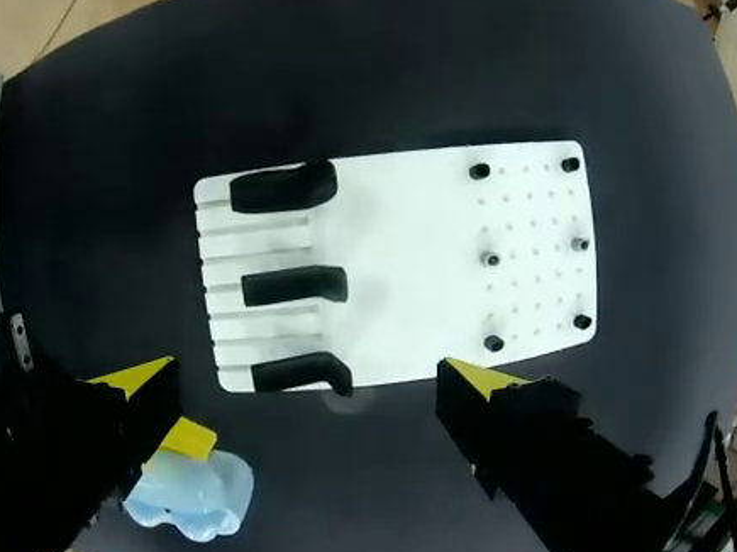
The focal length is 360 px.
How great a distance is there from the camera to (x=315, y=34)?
22.1 centimetres

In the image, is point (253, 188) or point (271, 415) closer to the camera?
point (253, 188)

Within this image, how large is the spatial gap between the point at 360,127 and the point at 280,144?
0.06m

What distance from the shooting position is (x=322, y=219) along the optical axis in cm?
23.1

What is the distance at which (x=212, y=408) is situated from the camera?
0.25m

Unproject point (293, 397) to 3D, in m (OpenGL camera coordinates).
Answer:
(-0.053, -0.090, -0.250)

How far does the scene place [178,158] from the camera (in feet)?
0.74

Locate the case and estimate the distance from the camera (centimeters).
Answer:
(193, 496), 8.8 centimeters

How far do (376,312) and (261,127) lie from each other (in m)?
0.15

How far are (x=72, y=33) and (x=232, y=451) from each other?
5.546 feet

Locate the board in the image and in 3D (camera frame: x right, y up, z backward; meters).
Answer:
[412, 251], at (0.029, 0.016, -0.236)

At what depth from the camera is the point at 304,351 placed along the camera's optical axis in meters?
0.24

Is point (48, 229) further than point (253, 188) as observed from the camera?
Yes

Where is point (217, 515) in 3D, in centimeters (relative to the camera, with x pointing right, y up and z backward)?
(-4.7, -8.4, -9.4)

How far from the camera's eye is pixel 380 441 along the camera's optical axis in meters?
0.26

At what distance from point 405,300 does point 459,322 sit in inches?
1.66

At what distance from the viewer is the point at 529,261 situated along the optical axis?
240 millimetres

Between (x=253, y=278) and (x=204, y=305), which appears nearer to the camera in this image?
(x=253, y=278)

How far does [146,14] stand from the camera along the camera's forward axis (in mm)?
207
